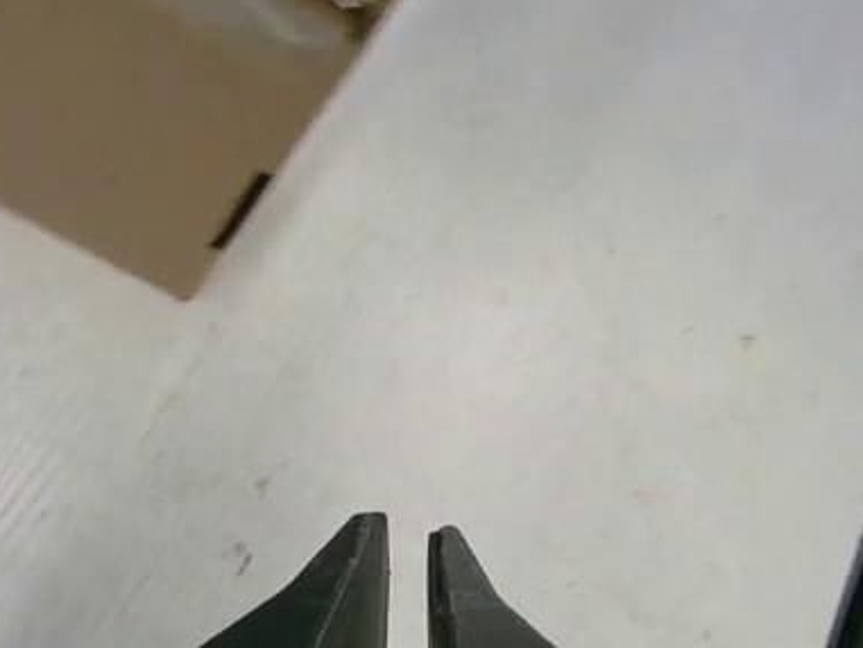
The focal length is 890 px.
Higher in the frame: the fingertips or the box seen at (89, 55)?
The box seen at (89, 55) is higher in the frame.
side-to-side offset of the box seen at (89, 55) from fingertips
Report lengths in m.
From here, 0.080 m left.
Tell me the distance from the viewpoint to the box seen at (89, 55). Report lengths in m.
0.213 m, roughly.
